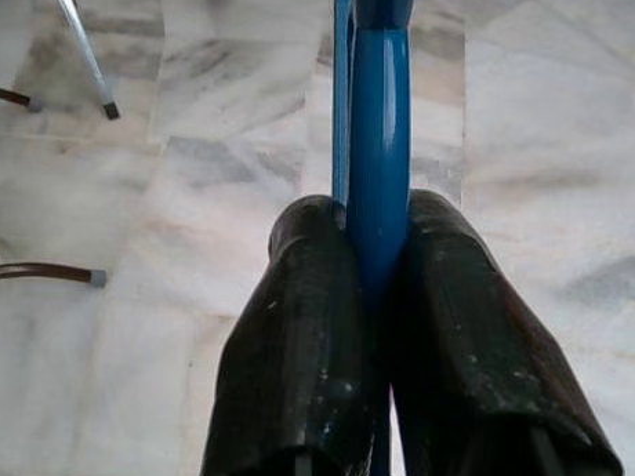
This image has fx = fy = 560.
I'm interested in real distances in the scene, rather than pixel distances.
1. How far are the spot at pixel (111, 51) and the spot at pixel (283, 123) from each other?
around 44.7 cm
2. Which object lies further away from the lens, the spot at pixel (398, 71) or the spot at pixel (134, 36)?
the spot at pixel (134, 36)
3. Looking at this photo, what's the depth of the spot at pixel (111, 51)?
around 119.5 cm
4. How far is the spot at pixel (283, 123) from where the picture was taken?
around 107.0 cm
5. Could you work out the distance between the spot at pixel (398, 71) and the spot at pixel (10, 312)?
around 90.8 cm
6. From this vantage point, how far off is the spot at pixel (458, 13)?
around 128.1 cm
